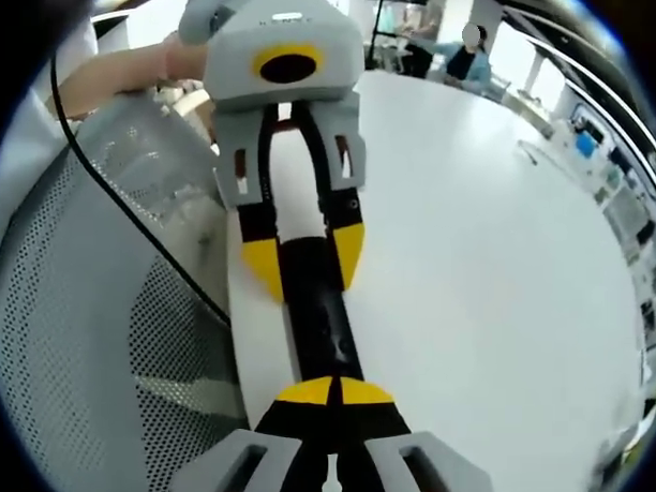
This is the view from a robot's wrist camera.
What's the camera's distance to the remote seen at x=317, y=318?
Roughly 132 millimeters.
From where this photo was taken, how far away is the point at x=417, y=423?
108 millimeters from the camera.
The point at x=502, y=266 is how far from the camera?
It's about 178 millimeters away.
What depth does the camera see the point at x=461, y=273 at?
It's 172 millimeters away.
What's the z-distance of the point at x=333, y=327 from the camera?
It's roughly 130 millimeters from the lens.
Need depth of the point at x=326, y=176 from the camera.
It's roughly 128 millimeters from the lens.
Please report the distance between the lens and the point at x=410, y=208.
Somewhere near 209 millimeters.
Can you measure the remote seen at x=317, y=318 to the point at x=333, y=327?
Best guess: 11 millimeters.
